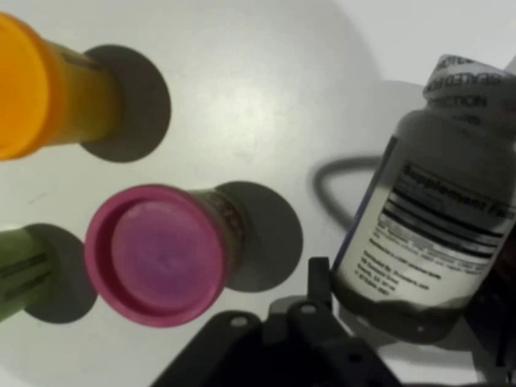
Measured side to side, is the bottle near (454, 181) larger than 1.9 cm?
Answer:
yes
What length does the bottle near (454, 181) have?
Answer:
approximately 8.1 cm
camera to the bottle near (454, 181) distance pls
Answer:
approximately 12.3 cm
